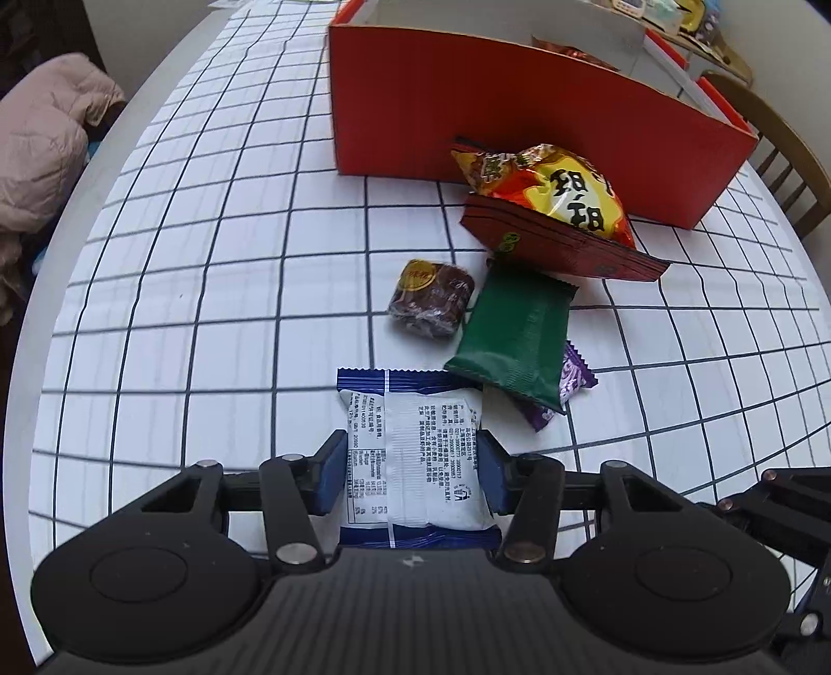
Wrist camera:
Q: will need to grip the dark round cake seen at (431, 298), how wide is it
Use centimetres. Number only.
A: 3.4
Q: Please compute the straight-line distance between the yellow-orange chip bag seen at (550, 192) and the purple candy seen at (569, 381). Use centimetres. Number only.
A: 9.2
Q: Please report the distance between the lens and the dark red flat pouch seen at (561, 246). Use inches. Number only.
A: 6.8
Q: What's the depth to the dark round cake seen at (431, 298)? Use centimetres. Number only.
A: 17.4
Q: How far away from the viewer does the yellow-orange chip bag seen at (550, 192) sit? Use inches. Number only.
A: 6.6
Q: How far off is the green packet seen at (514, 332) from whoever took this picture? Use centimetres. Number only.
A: 17.0
